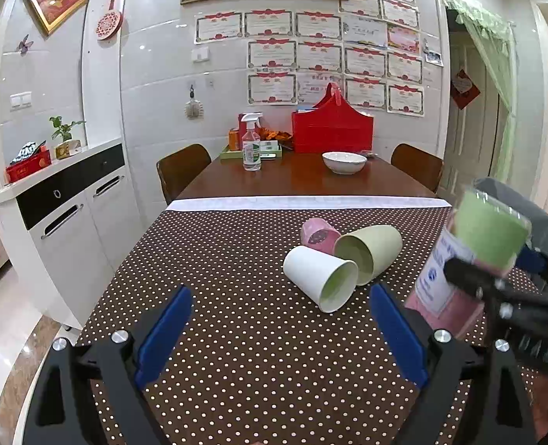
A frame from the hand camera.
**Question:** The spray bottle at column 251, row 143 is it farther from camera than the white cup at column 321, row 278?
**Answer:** Yes

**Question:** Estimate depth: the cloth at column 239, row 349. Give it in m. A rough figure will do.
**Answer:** It's roughly 0.25m from the lens.

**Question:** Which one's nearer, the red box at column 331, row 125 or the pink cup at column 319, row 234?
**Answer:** Going with the pink cup.

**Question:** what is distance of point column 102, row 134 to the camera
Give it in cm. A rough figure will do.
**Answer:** The depth is 124cm.

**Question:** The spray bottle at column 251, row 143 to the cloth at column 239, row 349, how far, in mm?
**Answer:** Roughly 743mm in a straight line.

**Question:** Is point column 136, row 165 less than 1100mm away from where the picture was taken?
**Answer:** No

